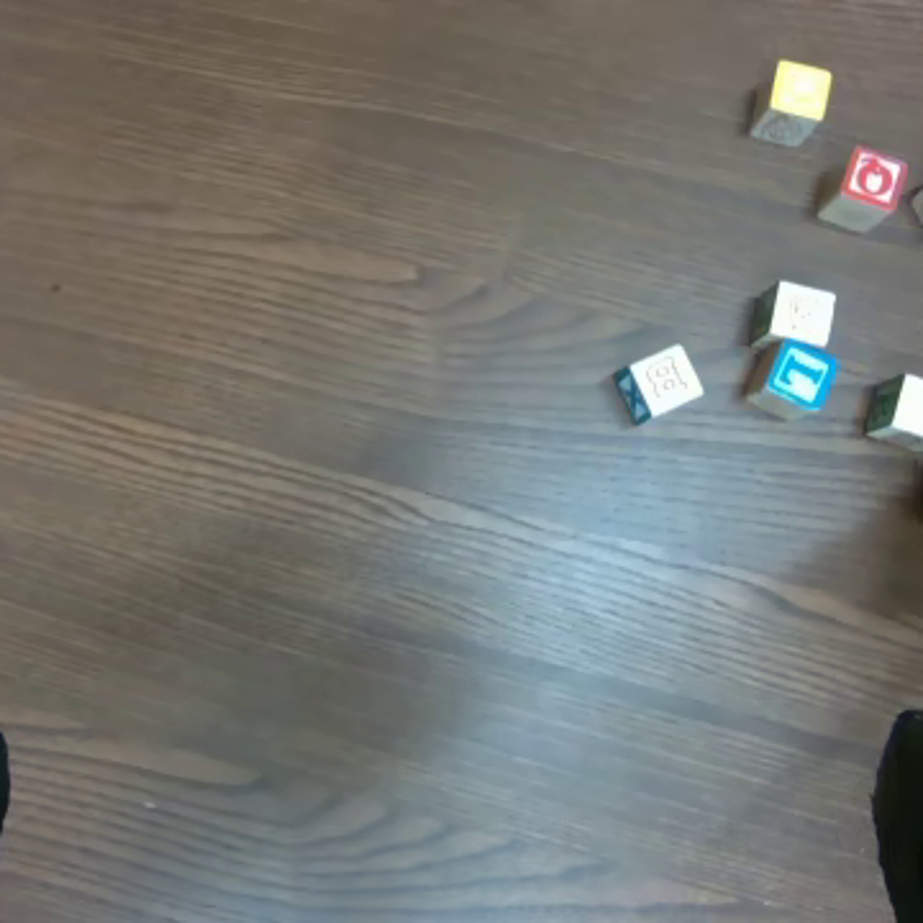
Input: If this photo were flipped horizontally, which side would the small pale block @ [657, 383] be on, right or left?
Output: left
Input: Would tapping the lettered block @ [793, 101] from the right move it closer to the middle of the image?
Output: yes
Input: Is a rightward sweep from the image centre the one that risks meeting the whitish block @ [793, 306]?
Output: yes
